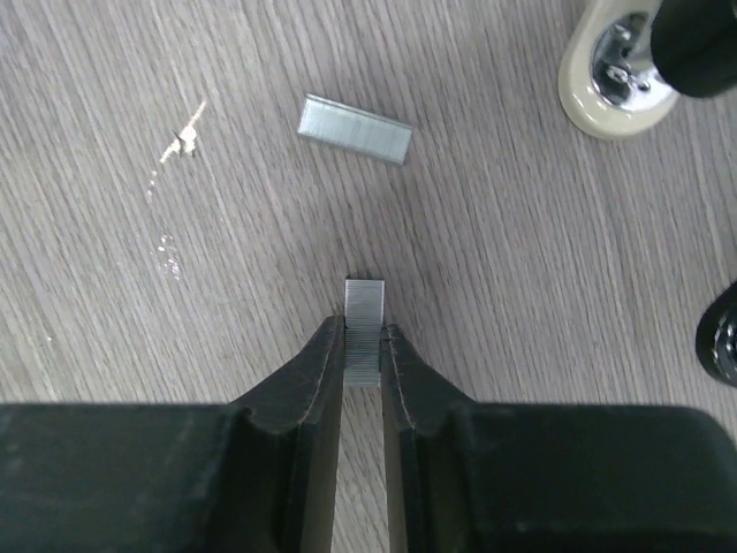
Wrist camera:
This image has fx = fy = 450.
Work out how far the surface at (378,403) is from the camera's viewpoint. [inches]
6.2
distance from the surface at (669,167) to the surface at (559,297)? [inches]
2.2
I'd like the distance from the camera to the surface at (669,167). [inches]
5.8
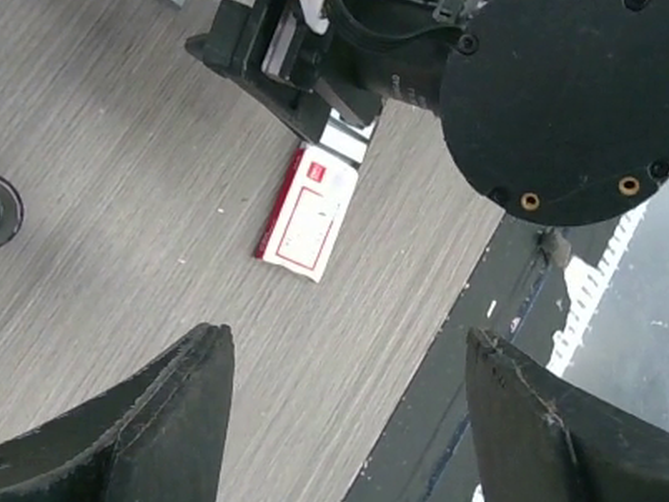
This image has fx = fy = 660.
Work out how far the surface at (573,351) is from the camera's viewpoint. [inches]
20.1
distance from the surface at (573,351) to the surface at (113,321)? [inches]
13.8
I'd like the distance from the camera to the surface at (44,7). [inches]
12.2
